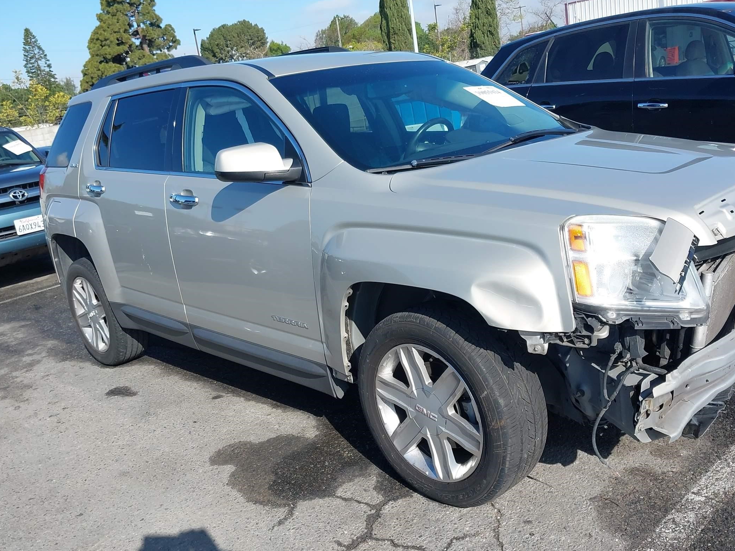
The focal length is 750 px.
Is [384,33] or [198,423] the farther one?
[384,33]

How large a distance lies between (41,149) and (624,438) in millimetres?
9761

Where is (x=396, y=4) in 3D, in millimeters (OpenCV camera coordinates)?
(1537, -14164, 39309)

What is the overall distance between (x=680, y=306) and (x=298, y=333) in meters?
1.73

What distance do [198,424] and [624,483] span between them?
2.33m

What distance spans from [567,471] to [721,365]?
906mm

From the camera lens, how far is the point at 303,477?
3.49m

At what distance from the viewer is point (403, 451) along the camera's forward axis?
315 cm

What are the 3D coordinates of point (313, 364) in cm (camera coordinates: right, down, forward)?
(-25, 41, 347)

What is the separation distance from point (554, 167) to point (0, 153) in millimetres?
8388

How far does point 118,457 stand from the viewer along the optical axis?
3.98 m

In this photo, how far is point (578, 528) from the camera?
284 cm

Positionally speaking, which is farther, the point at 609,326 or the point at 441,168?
the point at 441,168

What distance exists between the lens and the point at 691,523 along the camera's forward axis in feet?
9.04

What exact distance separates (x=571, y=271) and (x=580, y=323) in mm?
173

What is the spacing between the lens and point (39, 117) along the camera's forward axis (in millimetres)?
35382

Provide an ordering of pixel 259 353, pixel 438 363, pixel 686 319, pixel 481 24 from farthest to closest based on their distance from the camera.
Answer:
pixel 481 24, pixel 259 353, pixel 438 363, pixel 686 319

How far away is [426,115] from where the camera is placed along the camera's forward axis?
364cm

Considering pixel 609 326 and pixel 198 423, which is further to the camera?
pixel 198 423

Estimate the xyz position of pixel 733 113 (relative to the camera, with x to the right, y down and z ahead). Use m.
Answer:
(2.84, -1.26, 5.79)

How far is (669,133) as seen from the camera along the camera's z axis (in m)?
6.20

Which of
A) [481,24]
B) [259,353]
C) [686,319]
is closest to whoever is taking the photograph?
[686,319]

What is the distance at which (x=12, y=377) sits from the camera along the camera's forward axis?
5.51m
